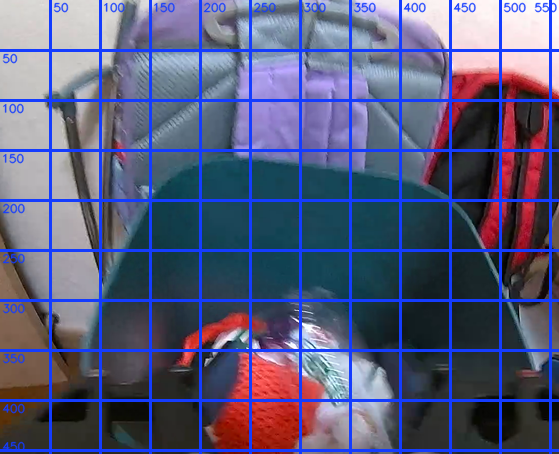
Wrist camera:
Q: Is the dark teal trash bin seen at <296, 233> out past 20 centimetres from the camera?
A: yes
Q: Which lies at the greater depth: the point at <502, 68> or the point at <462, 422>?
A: the point at <502, 68>
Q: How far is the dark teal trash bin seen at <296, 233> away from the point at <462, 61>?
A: roughly 36.8 centimetres
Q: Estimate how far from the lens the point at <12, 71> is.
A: roughly 42.8 centimetres
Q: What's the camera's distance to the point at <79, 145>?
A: roughly 44.5 centimetres
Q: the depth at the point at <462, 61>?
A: roughly 46.4 centimetres
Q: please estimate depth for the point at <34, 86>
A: roughly 44.9 centimetres
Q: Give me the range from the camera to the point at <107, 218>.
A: roughly 51.9 centimetres
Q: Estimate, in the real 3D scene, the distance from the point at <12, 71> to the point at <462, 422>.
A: roughly 62.2 centimetres
